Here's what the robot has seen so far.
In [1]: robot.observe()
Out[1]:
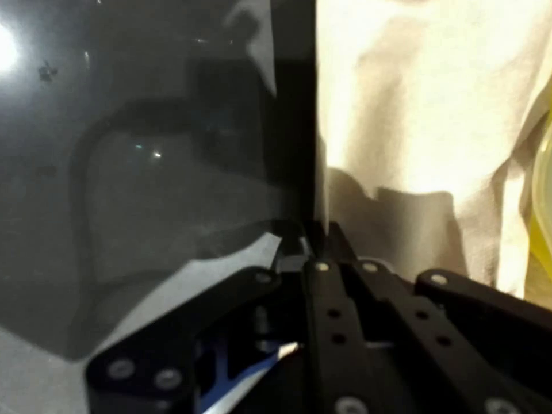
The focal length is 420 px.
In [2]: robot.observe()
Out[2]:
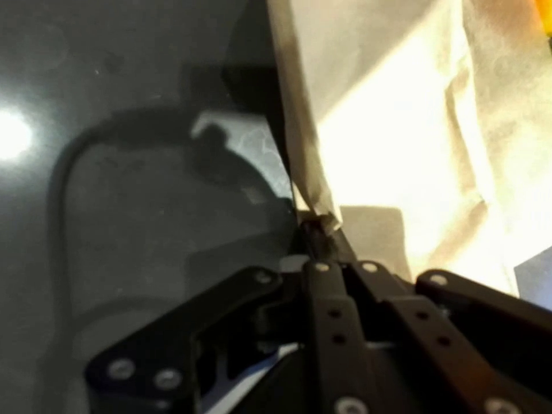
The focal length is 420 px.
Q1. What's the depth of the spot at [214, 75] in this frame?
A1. About 15.7 cm

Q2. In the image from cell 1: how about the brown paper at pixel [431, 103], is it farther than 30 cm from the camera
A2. No

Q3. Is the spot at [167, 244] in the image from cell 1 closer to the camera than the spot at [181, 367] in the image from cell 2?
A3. No

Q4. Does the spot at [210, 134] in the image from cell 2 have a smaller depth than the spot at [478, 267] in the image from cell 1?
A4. Yes

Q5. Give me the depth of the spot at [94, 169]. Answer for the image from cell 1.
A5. About 16.6 cm

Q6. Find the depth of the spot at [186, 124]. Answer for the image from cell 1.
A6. About 17.1 cm

